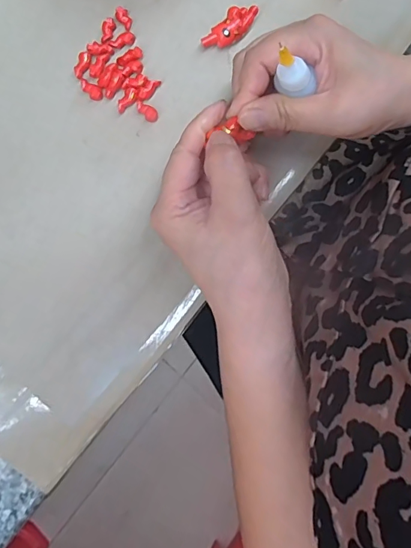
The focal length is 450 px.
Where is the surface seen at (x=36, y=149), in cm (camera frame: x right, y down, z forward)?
(-11.3, -8.5, 28.4)

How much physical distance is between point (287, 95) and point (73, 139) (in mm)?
145

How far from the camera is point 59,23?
275 mm

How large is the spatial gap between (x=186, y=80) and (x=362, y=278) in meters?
0.17

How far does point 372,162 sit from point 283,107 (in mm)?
123

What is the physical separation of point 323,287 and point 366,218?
1.79 inches

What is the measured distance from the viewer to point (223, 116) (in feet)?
0.81

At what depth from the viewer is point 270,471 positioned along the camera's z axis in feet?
0.92

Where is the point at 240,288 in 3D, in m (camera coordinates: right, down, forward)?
(0.018, 0.002, 0.244)

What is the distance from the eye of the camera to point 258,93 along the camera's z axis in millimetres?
234

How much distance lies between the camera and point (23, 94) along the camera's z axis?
0.927ft

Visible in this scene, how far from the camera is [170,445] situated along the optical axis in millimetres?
1181

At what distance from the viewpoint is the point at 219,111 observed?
24.7 centimetres

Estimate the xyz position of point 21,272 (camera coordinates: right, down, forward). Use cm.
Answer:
(-11.7, -0.7, 29.6)

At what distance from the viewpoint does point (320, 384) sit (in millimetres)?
245

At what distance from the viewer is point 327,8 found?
28.3cm

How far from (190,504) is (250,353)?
3.347 ft

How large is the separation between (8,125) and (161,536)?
105.6 centimetres
